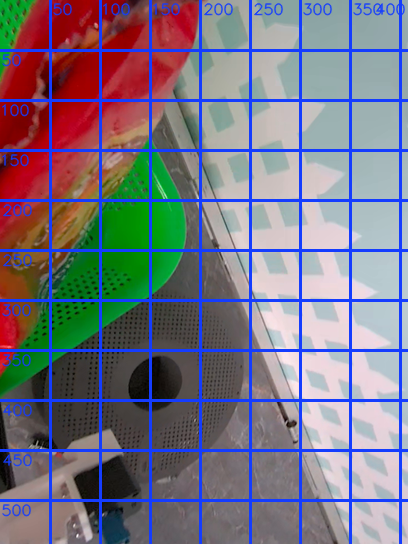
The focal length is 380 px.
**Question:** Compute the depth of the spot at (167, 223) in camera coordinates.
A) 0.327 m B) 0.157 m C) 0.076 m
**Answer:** A

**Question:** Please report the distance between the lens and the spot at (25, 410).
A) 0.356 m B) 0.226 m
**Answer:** A

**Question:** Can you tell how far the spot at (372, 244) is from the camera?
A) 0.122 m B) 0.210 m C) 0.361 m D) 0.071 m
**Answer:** C

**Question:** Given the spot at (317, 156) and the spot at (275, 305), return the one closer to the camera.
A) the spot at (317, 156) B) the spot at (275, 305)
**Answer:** A

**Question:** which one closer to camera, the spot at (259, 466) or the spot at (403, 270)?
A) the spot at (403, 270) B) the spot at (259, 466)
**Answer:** A

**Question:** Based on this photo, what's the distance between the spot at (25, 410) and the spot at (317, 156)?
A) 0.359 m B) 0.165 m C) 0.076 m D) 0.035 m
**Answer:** A

